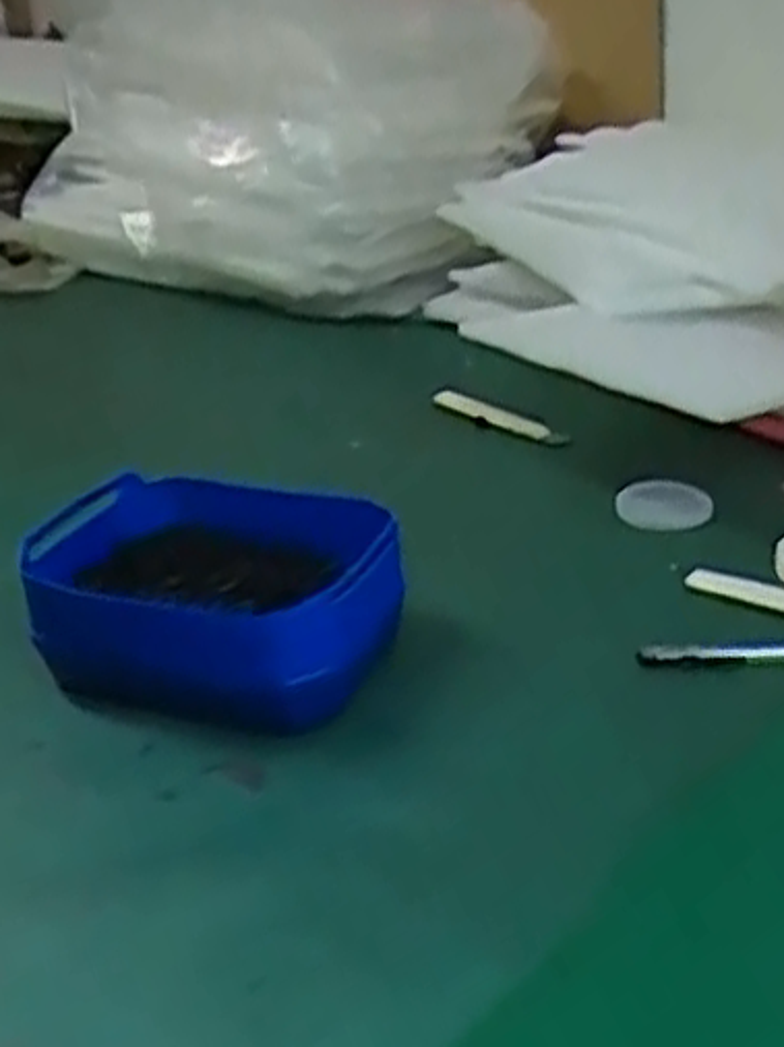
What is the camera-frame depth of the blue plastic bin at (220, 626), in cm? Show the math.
Opposite edges: (19, 580), (399, 624)
Physical size across the view ≈ 22.4 cm
Apparent size = sqrt((399 - 19)^2 + (624 - 580)^2) = 383 px
Focal length ≈ 1320 px
Depth = focal length * physical size / apparent size = 1320 * 22.4 / 383 = 77.2 cm
